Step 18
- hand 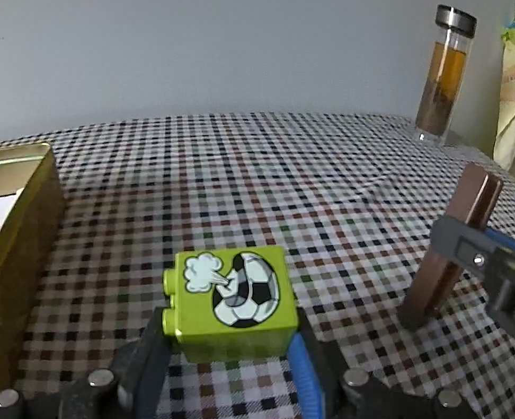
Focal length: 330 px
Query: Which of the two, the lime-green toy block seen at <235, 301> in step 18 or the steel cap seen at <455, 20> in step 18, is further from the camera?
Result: The steel cap
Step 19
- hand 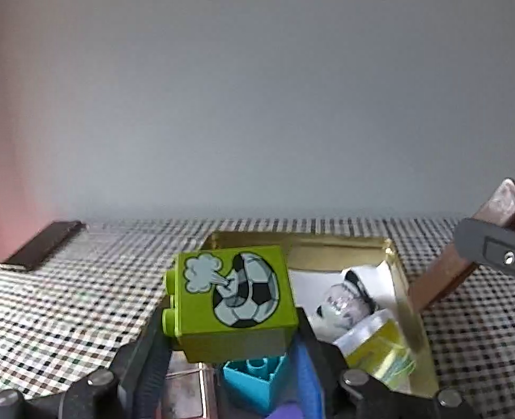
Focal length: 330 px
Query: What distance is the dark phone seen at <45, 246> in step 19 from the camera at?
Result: 16.7 inches
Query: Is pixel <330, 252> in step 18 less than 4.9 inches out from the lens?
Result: No
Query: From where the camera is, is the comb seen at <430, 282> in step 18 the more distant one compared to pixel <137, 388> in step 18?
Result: Yes
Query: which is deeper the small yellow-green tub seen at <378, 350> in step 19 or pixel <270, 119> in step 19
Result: Pixel <270, 119> in step 19
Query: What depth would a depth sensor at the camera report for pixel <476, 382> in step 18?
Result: 5.5 inches
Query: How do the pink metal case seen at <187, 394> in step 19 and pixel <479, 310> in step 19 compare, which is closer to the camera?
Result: The pink metal case seen at <187, 394> in step 19
